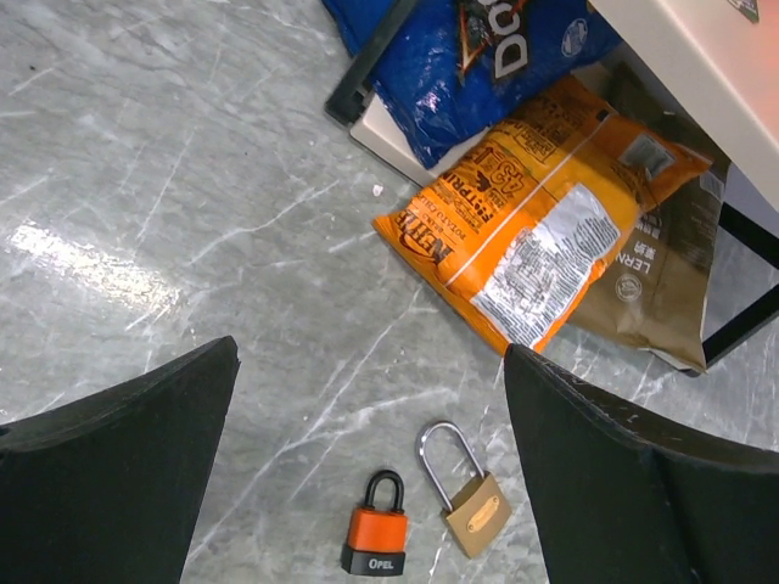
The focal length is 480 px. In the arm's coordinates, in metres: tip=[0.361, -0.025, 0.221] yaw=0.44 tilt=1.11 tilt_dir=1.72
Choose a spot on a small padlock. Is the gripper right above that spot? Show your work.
Small padlock: pixel (477, 514)
Where the gripper would land: (228, 359)
Gap right in the image ≈ 0.204 m
Gap up in the image ≈ -0.125 m
Image right, in the arm's axes = (cos(yaw), sin(yaw)) = (cos(0.44), sin(0.44)) = (0.905, 0.426)
Image up, in the arm's axes = (-sin(yaw), cos(yaw)) = (-0.426, 0.905)
Move = gap right * image right + gap up * image up = 0.204 * (0.905, 0.426) + (-0.125) * (-0.426, 0.905) = (0.238, -0.026) m
Target = tip + move = (0.361, -0.025) + (0.238, -0.026) = (0.599, -0.051) m
Length of the move = sqrt(0.238^2 + (-0.026)^2) = 0.239 m
Lined up (within 0.02 m)? 0.239 >= 0.02, so no
